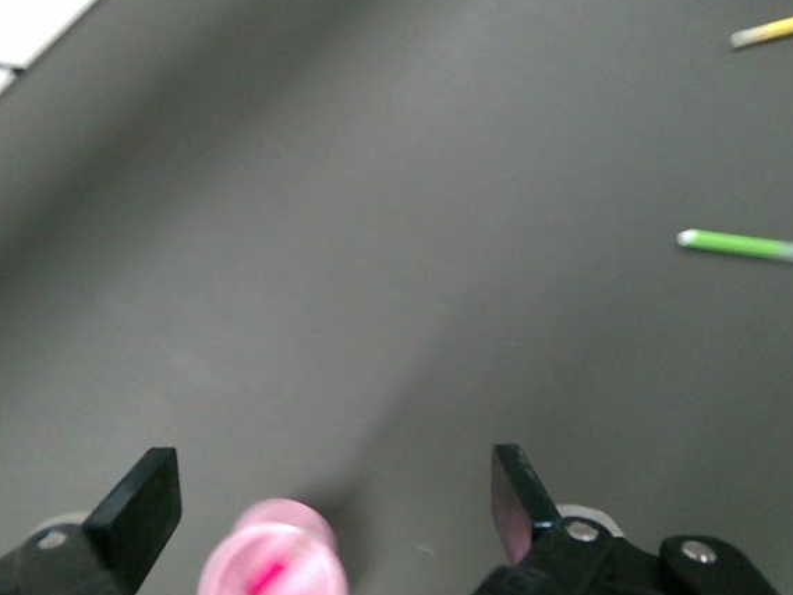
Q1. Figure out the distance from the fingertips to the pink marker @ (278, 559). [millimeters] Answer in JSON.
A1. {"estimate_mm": 290}

